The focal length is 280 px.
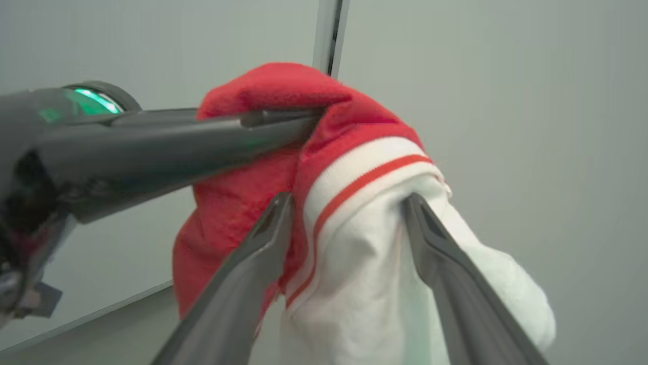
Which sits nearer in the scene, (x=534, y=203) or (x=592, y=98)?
(x=592, y=98)

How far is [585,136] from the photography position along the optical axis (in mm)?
498

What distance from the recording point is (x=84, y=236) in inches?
23.62

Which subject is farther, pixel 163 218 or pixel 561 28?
pixel 163 218

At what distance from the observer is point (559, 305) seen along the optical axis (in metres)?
0.603

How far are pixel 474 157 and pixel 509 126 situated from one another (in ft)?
0.328

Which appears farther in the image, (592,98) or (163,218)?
(163,218)

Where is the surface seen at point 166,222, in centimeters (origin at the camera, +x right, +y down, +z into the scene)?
(-38.6, 9.7, 71.3)

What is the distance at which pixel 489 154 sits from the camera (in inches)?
24.96

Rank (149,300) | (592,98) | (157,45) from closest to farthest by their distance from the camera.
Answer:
(592,98), (157,45), (149,300)

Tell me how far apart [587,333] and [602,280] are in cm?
14.0

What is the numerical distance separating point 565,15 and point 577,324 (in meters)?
0.636

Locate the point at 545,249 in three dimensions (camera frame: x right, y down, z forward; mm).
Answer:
(499, 150, 608)

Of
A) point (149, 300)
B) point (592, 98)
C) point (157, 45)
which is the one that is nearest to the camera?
point (592, 98)

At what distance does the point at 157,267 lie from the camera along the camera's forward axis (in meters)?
0.734

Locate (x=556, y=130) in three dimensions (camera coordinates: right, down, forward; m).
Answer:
(0.453, -0.102, 0.535)

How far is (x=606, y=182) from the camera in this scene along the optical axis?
0.498 meters

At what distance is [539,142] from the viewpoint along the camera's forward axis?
1.853 ft

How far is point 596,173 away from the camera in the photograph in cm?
50.6

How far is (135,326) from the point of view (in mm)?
712

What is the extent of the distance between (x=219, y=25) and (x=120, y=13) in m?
0.173

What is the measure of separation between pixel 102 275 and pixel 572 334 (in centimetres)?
108.6

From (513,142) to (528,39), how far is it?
0.647 ft
